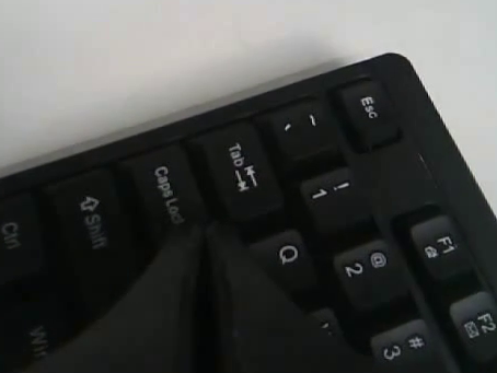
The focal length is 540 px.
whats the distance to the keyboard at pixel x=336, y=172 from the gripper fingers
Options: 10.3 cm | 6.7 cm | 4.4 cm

4.4 cm

